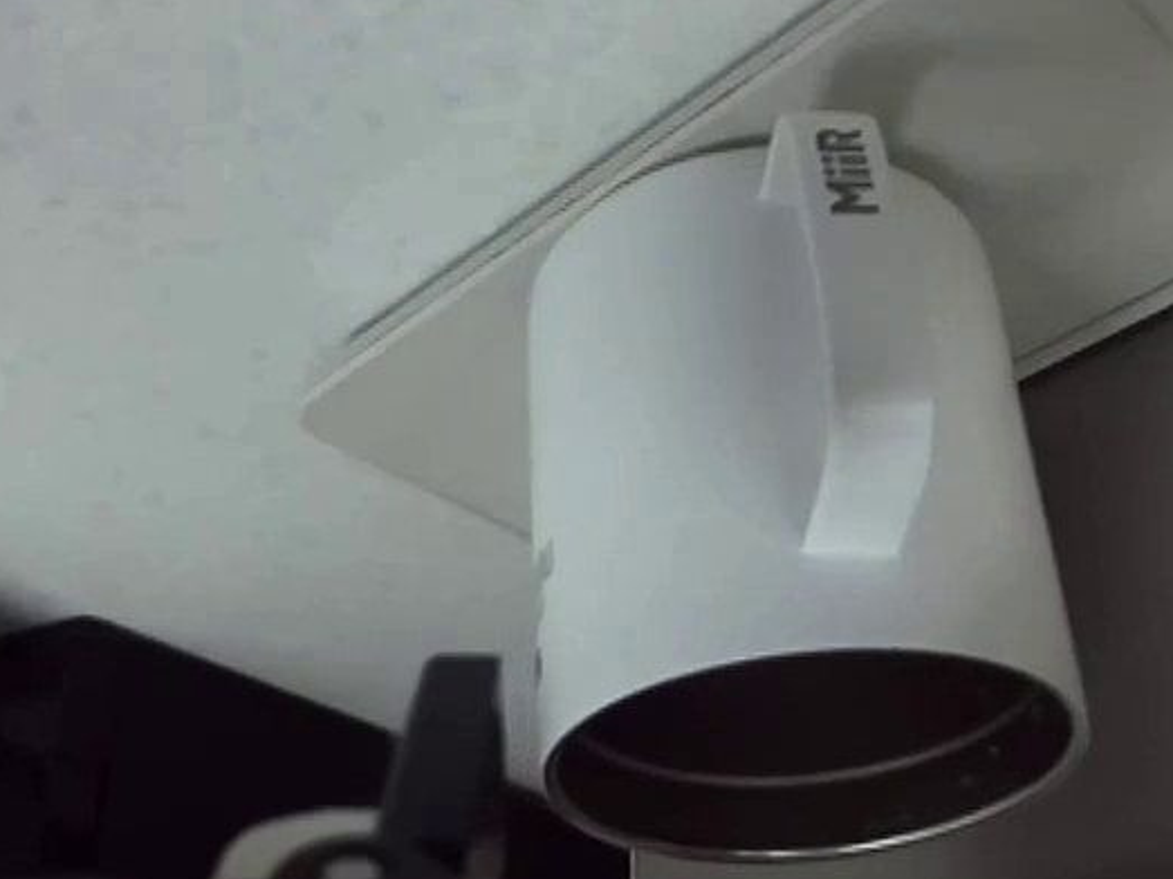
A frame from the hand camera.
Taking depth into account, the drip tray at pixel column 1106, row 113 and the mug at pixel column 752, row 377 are 3.4 inches apart.
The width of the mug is 3.1 inches.
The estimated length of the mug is 4.8 inches.
